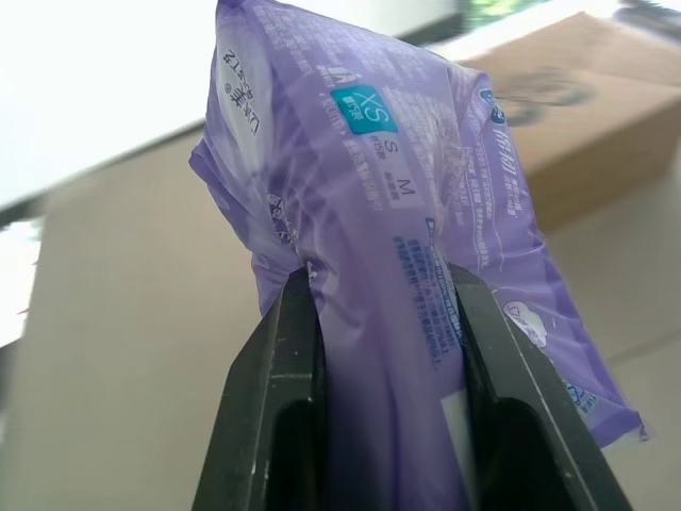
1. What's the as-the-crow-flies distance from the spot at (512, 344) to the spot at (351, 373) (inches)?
0.9
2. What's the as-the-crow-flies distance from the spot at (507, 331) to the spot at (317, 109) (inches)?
1.8
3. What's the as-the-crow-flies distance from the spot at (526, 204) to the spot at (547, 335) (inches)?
1.7
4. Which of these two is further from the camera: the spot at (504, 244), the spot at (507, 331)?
spot at (504, 244)
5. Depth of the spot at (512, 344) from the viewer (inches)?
2.4
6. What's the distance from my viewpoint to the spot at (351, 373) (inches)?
2.4
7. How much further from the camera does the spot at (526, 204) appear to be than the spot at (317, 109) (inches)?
2.3
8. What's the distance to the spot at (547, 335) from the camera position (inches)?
4.1
